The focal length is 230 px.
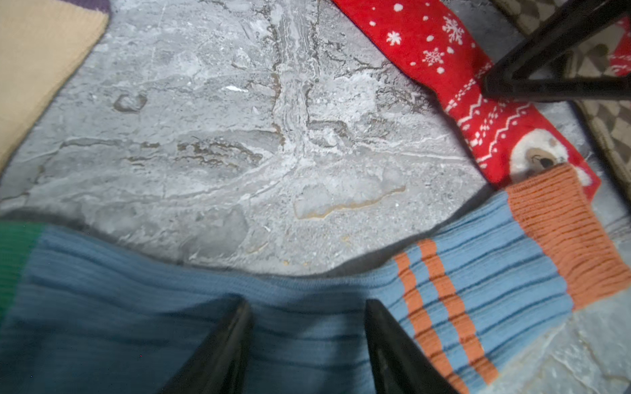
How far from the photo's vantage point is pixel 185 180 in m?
0.11

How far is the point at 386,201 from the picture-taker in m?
0.13

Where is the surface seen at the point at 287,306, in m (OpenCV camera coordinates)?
(-0.013, 0.045, 0.102)

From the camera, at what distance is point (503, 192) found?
0.460 feet

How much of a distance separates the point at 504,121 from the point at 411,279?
0.12 metres

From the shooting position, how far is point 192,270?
9.5 centimetres

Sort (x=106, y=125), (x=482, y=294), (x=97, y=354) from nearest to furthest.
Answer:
(x=97, y=354) < (x=106, y=125) < (x=482, y=294)

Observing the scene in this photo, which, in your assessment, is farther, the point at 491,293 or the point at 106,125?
the point at 491,293

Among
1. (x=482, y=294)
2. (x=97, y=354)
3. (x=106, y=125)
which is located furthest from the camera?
(x=482, y=294)

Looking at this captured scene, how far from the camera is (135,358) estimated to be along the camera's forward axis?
0.09 meters

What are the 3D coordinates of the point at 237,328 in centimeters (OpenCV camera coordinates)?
(-2.8, 4.4, 8.2)

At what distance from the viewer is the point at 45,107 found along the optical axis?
98mm

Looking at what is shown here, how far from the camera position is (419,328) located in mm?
113

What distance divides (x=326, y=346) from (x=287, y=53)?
153 mm

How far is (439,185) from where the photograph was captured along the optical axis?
5.61 inches

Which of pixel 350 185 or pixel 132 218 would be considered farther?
pixel 350 185

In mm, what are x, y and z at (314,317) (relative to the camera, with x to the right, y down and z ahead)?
(-1, 50, 103)

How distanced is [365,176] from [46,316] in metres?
0.15

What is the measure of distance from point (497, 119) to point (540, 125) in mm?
31

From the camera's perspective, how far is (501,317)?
0.12 metres

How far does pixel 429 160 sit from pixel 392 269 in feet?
0.24

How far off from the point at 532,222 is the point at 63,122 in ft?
0.84
